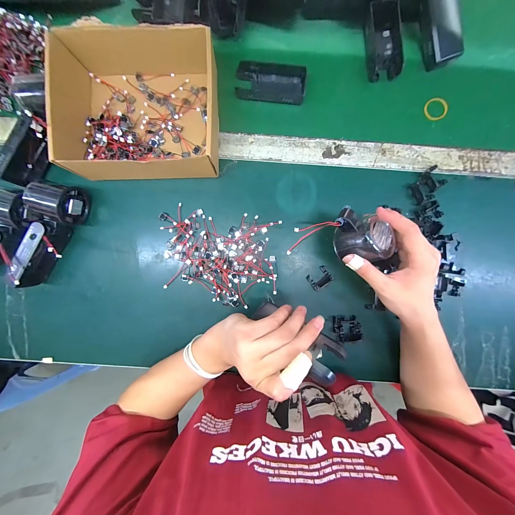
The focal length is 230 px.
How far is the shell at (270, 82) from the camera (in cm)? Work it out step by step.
Edges: (236, 77), (305, 84)
Real span ≈ 11.0 cm
Apparent span = √((305 − 236)² + (84 − 77)²) = 69 px
Depth = focal length × real span ÷ apparent span = 230 × 11.0 ÷ 69 = 36.7 cm
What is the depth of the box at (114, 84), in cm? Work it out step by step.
Edges: (44, 99), (218, 99)
Real span ≈ 25.2 cm
Apparent span = 218 − 44 = 174 px
Depth = focal length × real span ÷ apparent span = 230 × 25.2 ÷ 174 = 33.3 cm
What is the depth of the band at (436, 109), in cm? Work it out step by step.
Edges: (423, 109), (448, 109)
Real span ≈ 4.1 cm
Apparent span = 448 − 423 = 25 px
Depth = focal length × real span ÷ apparent span = 230 × 4.1 ÷ 25 = 37.7 cm
